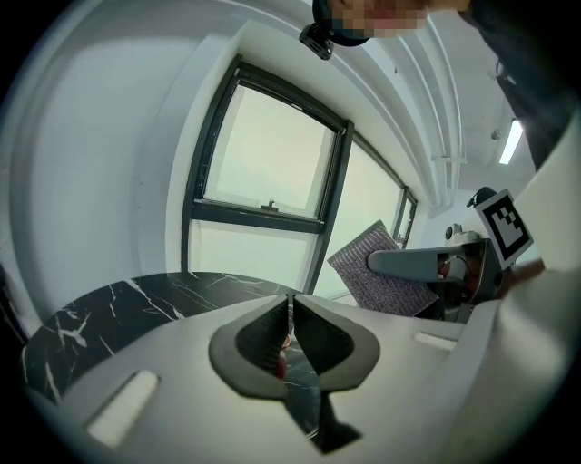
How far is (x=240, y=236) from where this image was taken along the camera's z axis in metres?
0.786

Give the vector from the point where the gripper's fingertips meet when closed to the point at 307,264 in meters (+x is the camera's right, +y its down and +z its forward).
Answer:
(0.136, 0.236, 0.991)

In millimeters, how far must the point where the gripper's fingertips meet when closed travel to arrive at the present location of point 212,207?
669

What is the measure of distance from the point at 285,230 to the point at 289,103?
814mm

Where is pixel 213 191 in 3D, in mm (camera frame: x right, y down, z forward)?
(-411, -203, 672)

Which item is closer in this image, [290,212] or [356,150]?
[290,212]

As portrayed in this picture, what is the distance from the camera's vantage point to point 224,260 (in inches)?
30.60

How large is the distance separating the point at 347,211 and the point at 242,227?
920mm

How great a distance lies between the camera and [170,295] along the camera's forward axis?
0.878ft

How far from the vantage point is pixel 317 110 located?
2.376 feet

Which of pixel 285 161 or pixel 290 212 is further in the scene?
pixel 290 212

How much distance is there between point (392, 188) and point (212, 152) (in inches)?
82.77

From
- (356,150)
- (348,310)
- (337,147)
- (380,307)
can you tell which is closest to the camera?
(348,310)

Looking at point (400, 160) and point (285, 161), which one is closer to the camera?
point (285, 161)

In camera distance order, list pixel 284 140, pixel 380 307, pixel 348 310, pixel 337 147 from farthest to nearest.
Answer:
pixel 337 147 > pixel 284 140 > pixel 380 307 > pixel 348 310

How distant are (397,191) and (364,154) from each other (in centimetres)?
106.4

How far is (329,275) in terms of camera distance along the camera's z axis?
1.284 m

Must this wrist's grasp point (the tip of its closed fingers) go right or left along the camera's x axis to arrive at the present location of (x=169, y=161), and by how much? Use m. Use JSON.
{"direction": "left", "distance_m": 0.339}

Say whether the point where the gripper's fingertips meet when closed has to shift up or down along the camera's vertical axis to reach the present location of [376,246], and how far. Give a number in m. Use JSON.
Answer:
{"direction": "up", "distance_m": 0.033}

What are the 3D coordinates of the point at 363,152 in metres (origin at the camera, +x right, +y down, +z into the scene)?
(0.720, -0.750, 1.142)

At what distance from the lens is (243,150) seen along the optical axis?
68.6 cm

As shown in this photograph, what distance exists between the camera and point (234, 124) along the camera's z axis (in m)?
0.615

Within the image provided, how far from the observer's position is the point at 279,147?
0.772m

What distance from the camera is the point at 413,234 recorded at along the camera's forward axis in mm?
2296

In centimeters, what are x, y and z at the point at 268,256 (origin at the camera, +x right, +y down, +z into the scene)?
(-14.8, 19.1, 92.1)

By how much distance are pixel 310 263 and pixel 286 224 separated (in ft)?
1.363

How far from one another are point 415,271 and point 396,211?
2.354 metres
